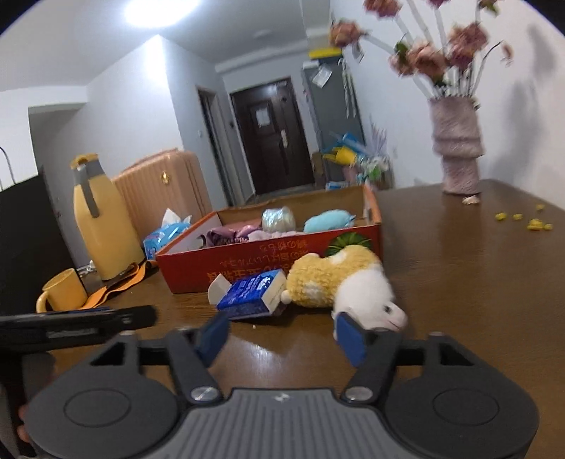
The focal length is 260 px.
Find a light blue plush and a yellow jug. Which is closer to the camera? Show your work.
Light blue plush: pixel (336, 219), depth ≈ 44.2 cm
Yellow jug: pixel (101, 211), depth ≈ 49.6 cm
Comparison: 44.2 < 49.6
Answer: light blue plush
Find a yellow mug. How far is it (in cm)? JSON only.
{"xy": [65, 293], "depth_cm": 41.3}
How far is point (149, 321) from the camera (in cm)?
19.4
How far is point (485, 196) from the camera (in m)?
0.477
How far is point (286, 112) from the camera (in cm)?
430.1
